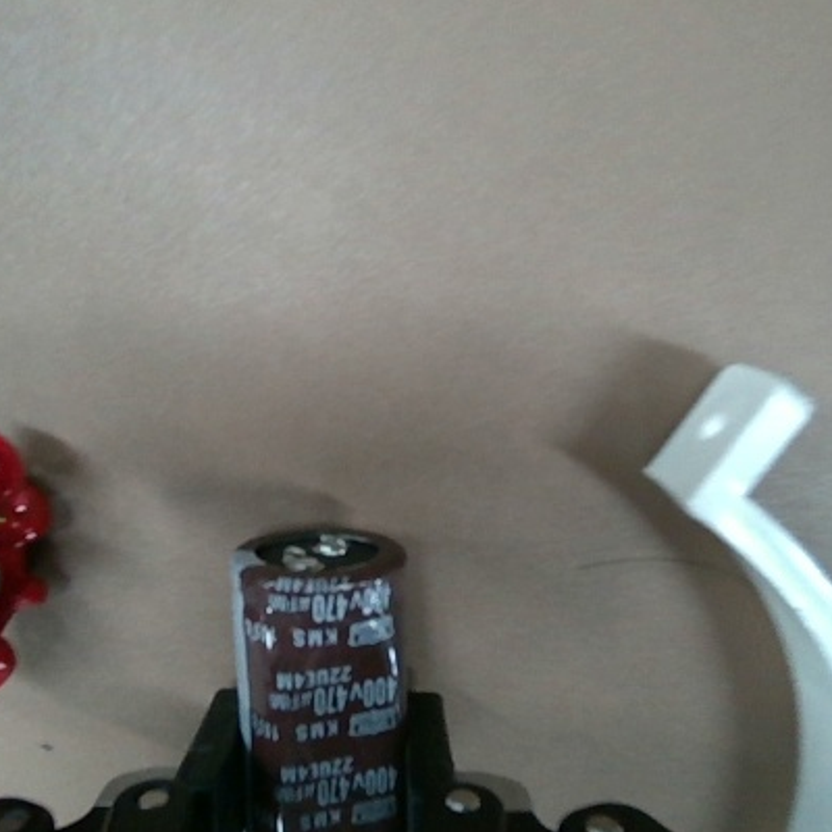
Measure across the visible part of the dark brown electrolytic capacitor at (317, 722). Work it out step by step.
Physical size ~ 2.7 cm
Edge pixels: (241, 724), (404, 721)
Size in pixels = sqrt((404 - 241)**2 + (724 - 721)**2) = 163 px
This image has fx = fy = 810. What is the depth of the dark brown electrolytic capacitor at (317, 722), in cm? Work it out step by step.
Depth = focal length * physical size / size in pixels = 810 * 2.7 / 163 = 13.4 cm
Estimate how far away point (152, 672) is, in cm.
16.2
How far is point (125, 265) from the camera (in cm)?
14.7
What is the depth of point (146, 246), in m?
0.146
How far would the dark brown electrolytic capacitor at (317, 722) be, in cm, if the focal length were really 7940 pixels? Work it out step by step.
Depth = focal length * physical size / size in pixels = 7940 * 2.7 / 163 = 131.5 cm
